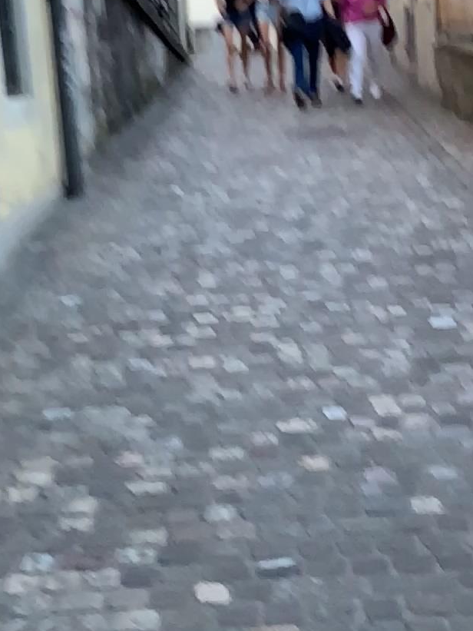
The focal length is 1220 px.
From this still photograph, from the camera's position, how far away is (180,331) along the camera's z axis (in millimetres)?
4940

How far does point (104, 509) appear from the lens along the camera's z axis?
10.8ft

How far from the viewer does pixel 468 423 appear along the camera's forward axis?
380 centimetres

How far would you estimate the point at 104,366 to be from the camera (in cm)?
454

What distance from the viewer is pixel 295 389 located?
4179mm

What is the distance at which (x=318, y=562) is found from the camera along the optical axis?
9.61ft
